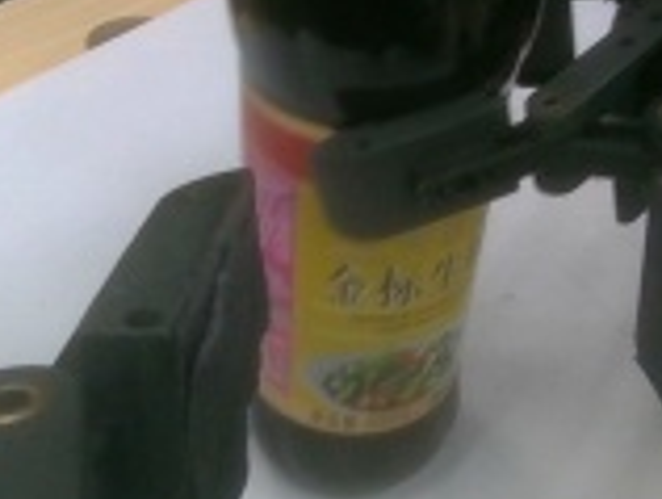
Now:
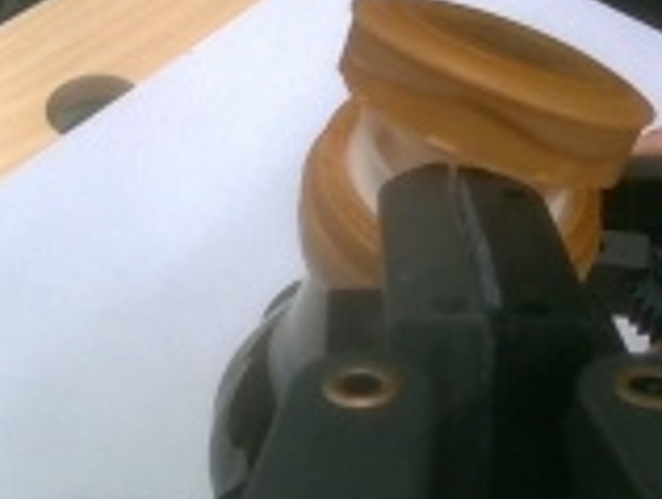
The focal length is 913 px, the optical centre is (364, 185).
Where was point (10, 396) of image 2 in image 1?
[34, 231]
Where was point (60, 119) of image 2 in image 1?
[90, 49]
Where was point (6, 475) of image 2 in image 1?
[27, 290]
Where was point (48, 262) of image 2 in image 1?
[74, 135]
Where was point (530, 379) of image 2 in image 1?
on the gripper
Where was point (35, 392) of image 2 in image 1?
[58, 229]
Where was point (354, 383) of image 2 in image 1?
on the gripper
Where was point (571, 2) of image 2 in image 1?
out of view
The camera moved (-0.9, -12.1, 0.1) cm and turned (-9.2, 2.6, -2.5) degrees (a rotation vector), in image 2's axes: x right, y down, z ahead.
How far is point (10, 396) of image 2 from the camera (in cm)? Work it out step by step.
In image 1: (34, 231)
Lens distortion: small
Without the rotation = (34, 231) rotated by (9.2, -2.6, 2.5) degrees = (-14, 68)
Parallax in y = 68 - 396 = -328 px
Pixels from centre = 68 - 185 = -117 px
Depth = (focal length * move down - pixels from centre * move ahead) / parallax = (913 * (-12.1) - (-117) * 0.1) / (-328) = (-11047.3 - (-11.7)) / (-328) = -11035.6 / (-328) = 33.6 cm
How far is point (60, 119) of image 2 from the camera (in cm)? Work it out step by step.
In image 1: (90, 49)
Lens distortion: small
Without the rotation = (90, 49) rotated by (9.2, -2.6, 2.5) degrees = (42, -123)
Parallax in y = -123 - 119 = -242 px
Pixels from centre = -123 - 185 = -308 px
Depth = (focal length * move down - pixels from centre * move ahead) / parallax = (913 * (-12.1) - (-308) * 0.1) / (-242) = (-11047.3 - (-30.8)) / (-242) = -11016.5 / (-242) = 45.5 cm
